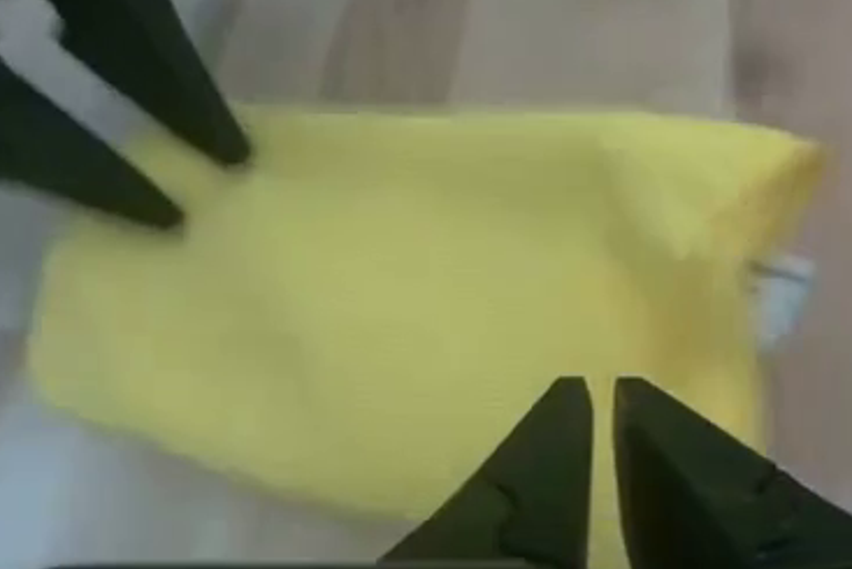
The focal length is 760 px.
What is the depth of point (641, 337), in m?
0.179
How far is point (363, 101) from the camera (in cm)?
25.3
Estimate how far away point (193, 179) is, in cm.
22.5
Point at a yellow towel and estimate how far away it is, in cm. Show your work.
Position in the image: (439, 258)
Edge pixels: (373, 512), (451, 118)
Apparent size = sqrt((451 - 373)^2 + (512 - 118)^2) = 402 px
Real size: about 10.5 cm
Distance = focal length * real size / apparent size = 760 * 10.5 / 402 = 19.9 cm
